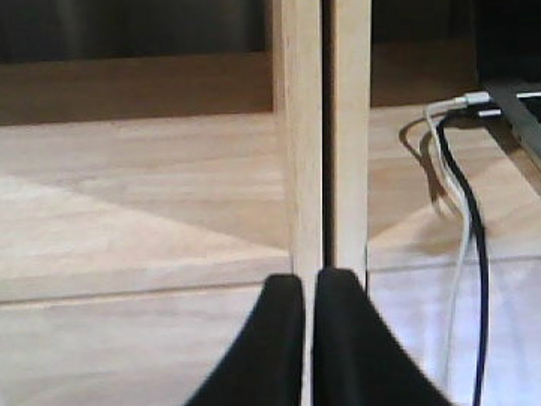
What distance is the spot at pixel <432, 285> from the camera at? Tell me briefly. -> The spot at pixel <432, 285> appears at a camera distance of 41.2 centimetres.
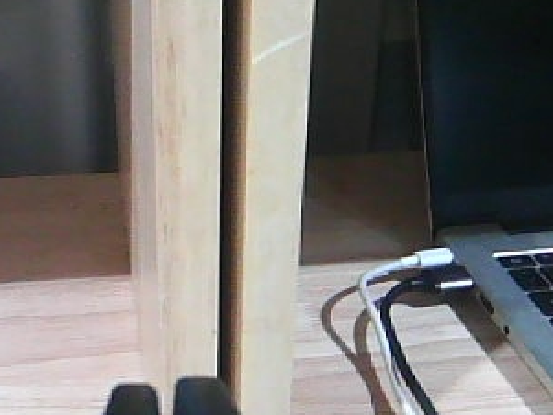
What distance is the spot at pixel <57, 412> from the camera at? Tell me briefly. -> The spot at pixel <57, 412> appears at a camera distance of 34.5 centimetres.
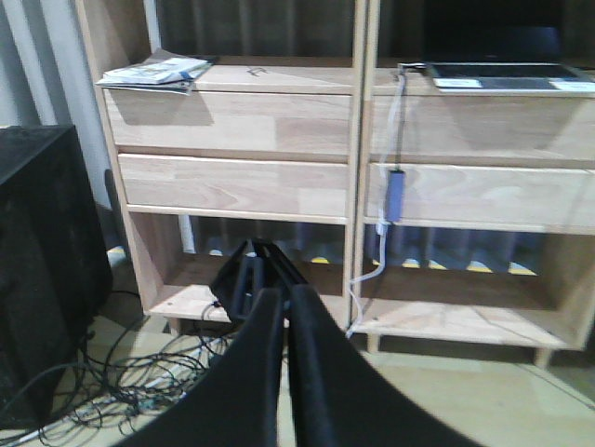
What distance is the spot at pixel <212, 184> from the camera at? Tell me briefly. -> The spot at pixel <212, 184> appears at a camera distance of 108.8 centimetres.
